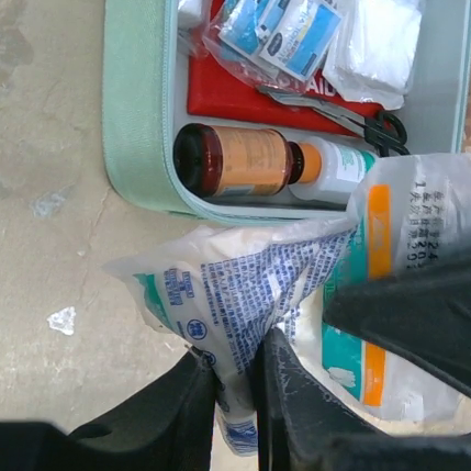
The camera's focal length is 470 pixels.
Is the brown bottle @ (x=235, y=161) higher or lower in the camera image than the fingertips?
higher
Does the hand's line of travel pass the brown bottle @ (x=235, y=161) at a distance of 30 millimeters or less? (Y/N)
N
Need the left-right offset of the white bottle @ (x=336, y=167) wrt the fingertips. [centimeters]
right: 5.4 centimeters
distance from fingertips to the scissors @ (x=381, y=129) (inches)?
11.1 inches
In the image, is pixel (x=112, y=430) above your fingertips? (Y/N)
N
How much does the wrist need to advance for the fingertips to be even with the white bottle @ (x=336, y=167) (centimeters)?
19.1 centimeters
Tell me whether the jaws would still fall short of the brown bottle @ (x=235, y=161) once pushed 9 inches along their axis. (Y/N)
N
